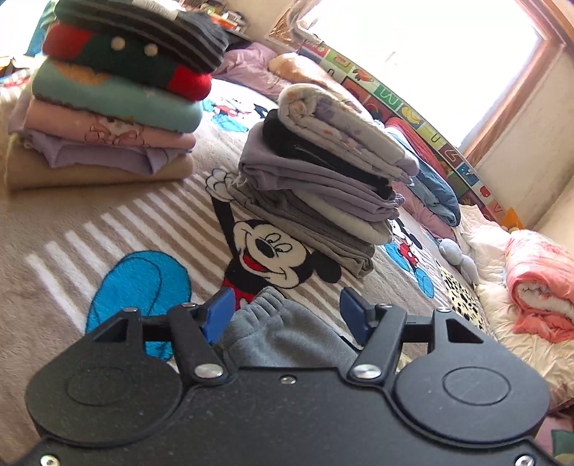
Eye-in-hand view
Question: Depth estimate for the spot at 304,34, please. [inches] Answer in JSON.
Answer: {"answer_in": 47.6}

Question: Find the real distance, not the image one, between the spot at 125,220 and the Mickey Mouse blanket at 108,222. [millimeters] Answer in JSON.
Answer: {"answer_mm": 19}

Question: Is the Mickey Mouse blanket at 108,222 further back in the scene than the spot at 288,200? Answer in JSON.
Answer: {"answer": false}

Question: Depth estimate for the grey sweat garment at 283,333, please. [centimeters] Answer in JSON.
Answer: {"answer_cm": 22.2}

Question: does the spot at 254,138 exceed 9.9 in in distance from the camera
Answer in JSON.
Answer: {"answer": true}

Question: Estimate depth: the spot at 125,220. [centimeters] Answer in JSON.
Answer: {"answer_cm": 22.8}

